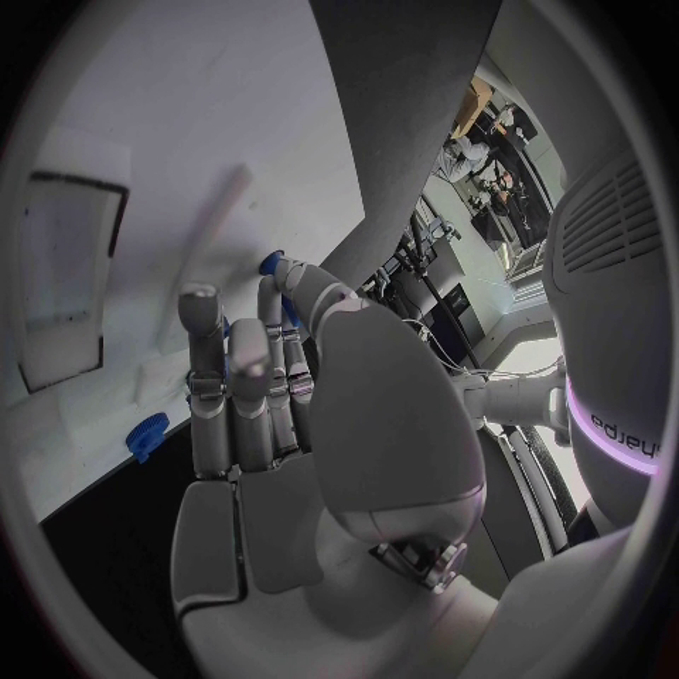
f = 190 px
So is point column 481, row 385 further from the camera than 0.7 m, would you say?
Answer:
no
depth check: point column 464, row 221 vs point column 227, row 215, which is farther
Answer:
point column 464, row 221
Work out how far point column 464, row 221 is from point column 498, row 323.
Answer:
1.516 m
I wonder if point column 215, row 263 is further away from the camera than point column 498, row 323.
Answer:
no
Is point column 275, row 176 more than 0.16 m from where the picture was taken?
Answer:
no
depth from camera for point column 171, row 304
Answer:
0.080 m
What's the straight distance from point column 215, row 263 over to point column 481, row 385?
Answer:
0.526 m
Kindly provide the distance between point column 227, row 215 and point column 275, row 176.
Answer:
0.028 m
